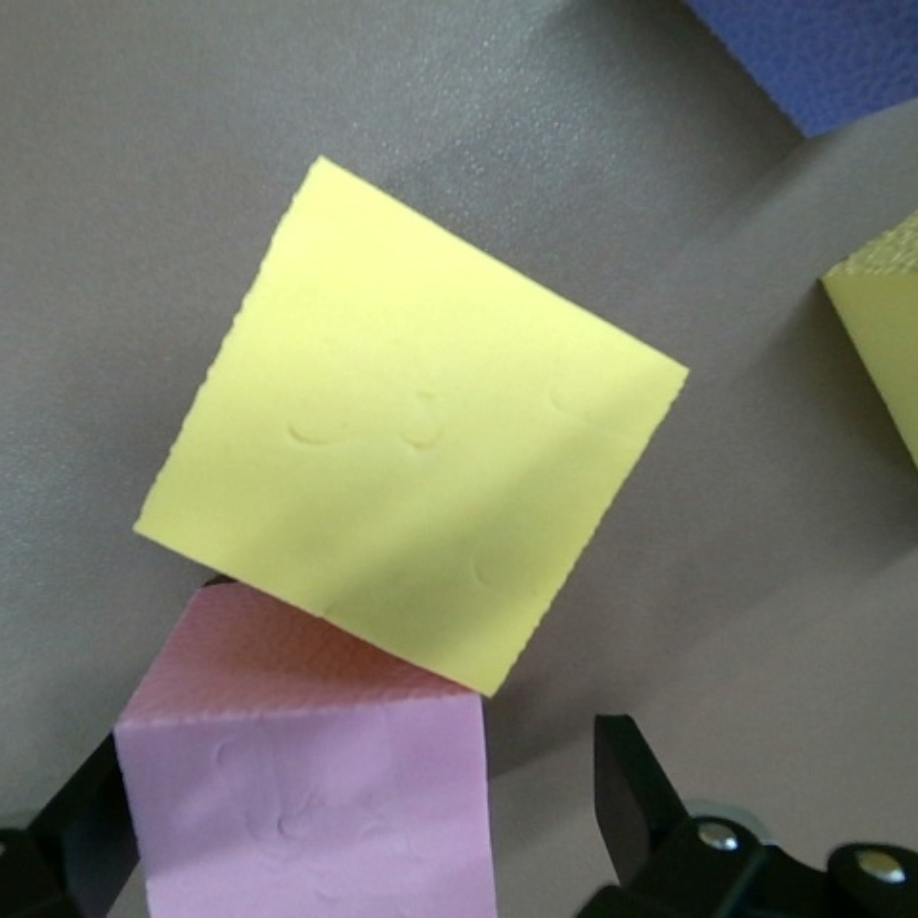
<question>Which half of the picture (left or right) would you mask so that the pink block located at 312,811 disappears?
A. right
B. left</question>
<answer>B. left</answer>
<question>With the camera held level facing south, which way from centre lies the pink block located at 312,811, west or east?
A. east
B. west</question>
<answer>A. east</answer>
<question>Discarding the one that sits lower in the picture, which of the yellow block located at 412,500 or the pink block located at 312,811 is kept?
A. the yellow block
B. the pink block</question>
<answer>A. the yellow block</answer>
